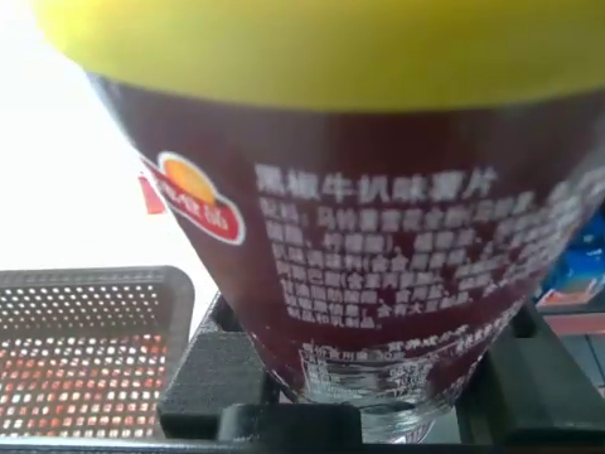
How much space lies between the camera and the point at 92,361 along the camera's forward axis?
1.361ft

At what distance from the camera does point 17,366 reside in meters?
0.412

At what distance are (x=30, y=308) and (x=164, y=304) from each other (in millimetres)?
124

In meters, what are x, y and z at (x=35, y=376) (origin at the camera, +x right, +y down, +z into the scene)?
(-0.255, 0.143, 0.408)

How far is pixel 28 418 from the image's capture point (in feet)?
1.283

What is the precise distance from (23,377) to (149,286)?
0.518ft

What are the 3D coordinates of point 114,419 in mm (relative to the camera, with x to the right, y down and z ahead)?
(-174, 178, 390)

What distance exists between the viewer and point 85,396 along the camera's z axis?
1.312 feet

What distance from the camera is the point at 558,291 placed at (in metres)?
0.673

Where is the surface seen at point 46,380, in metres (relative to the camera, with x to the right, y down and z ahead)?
(-0.245, 0.147, 0.406)

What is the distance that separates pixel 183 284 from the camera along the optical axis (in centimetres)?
37.9

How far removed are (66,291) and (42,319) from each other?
51 millimetres

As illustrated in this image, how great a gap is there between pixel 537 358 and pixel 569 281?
2.295 feet

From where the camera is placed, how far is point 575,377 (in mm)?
71

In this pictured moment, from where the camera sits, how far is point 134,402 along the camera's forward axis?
0.397 metres

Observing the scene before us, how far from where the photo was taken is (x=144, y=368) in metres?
0.411

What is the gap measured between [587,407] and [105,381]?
43.2 cm
